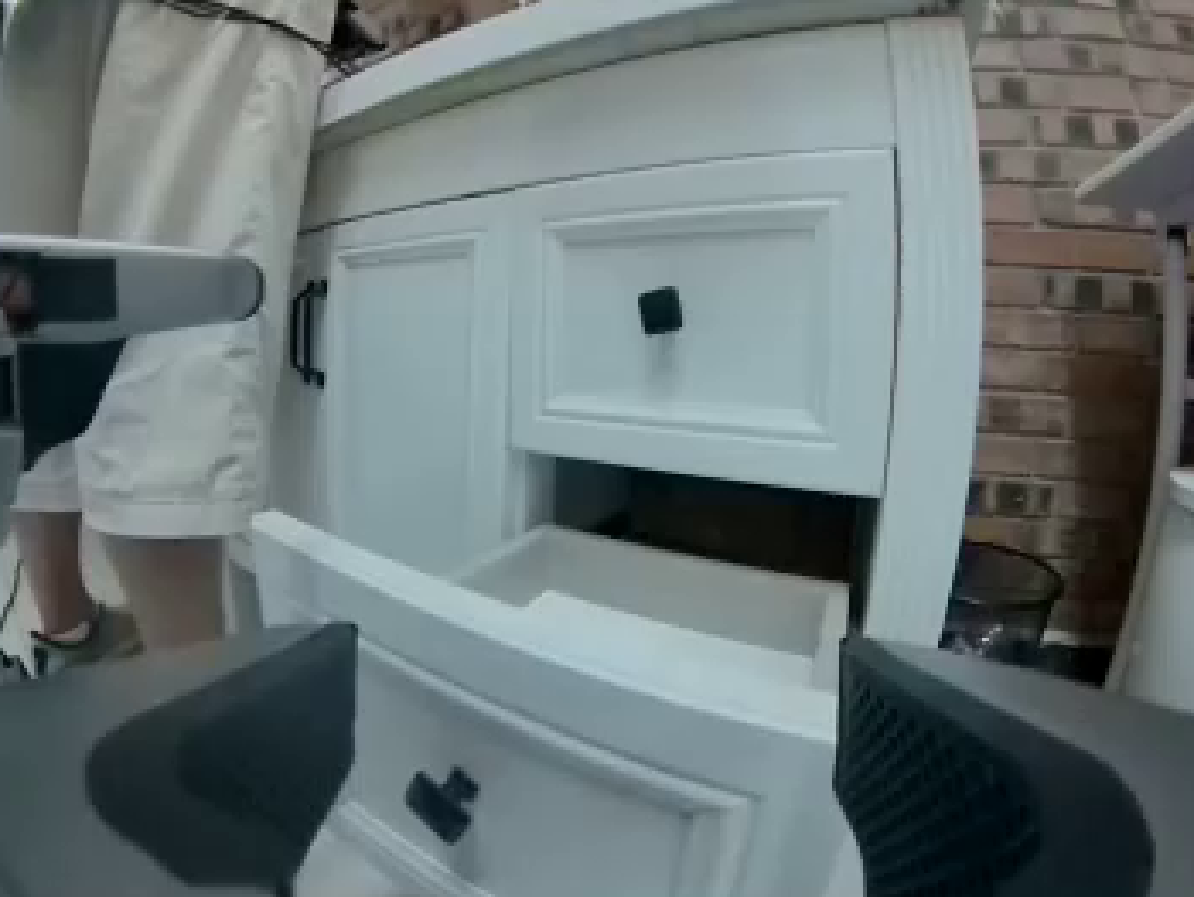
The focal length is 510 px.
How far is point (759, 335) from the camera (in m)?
0.33
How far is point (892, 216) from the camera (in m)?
0.29
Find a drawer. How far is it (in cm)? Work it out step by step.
Position in the image: (701, 315)
Edges: (704, 165), (704, 472)
Size in the image = 472 - 165 = 307 px
Physical size ≈ 21.5 cm
Depth = focal length · physical size / size in the image = 510 · 21.5 / 307 = 35.7 cm
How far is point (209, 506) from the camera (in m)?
0.40
